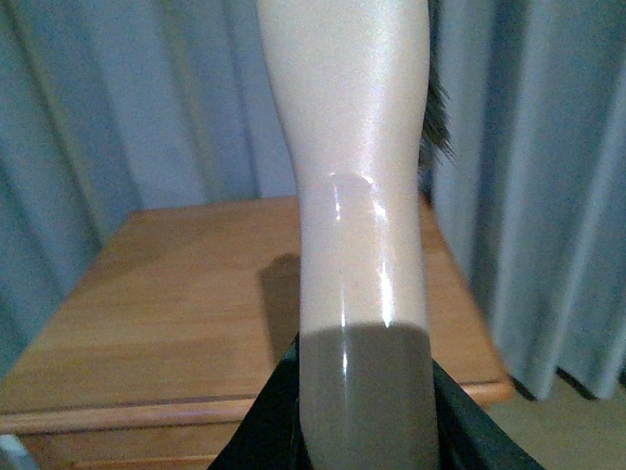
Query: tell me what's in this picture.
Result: a shiny white, rounded object sits close to the camera between dark gripper parts, with a brown flat surface and pale blue-grey curtains blurred behind it.
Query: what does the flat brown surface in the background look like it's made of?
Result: wood
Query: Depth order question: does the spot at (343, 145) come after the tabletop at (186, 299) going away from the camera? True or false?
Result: False.
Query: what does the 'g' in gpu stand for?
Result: graphics
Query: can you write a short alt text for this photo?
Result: a glossy white object held up close to the camera, with a brown surface and blue-grey curtains behind it.
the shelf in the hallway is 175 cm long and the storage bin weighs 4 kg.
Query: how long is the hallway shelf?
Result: 175 cm
